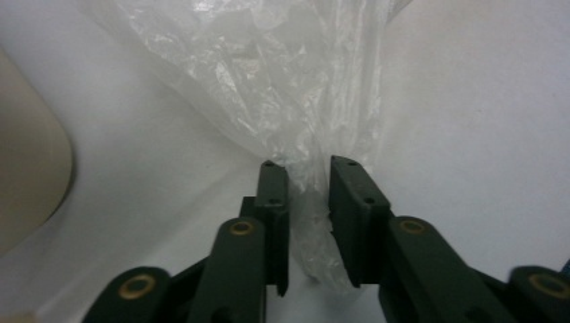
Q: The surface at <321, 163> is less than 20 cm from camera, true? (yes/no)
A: yes
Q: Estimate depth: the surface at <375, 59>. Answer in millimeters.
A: 111 mm, roughly.
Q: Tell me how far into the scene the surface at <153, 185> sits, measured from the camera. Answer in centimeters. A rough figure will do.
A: Depth: 11 cm.
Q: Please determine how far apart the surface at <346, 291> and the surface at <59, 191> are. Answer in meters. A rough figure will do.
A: approx 0.11 m
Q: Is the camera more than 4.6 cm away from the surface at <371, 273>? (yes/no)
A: yes
